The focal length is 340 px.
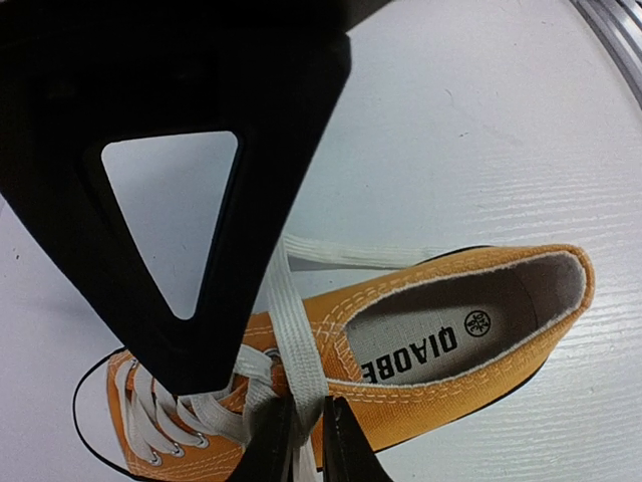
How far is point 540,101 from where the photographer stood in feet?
0.573

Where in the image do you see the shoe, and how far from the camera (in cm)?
(471, 376), 9.0 cm

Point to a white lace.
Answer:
(294, 321)

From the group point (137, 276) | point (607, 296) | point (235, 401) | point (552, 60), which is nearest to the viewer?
point (137, 276)

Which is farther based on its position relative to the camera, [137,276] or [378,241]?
[378,241]

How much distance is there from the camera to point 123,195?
0.823ft

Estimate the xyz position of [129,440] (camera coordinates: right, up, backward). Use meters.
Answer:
(-0.084, -0.094, -0.122)

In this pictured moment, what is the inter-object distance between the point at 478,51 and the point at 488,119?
68 millimetres

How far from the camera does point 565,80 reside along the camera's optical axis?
0.174m

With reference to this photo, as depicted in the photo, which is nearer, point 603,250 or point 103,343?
point 603,250

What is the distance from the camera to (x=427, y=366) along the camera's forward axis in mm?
124

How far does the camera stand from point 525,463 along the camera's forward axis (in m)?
0.111

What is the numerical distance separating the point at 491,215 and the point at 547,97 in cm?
10.1

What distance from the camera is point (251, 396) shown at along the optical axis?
0.094 meters

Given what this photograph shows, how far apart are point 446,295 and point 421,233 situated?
46mm

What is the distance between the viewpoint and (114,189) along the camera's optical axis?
25.8 centimetres

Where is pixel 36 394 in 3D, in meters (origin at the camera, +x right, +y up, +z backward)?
(-0.239, -0.138, -0.207)

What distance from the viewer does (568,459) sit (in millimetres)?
104

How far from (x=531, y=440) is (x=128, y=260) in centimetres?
17.2
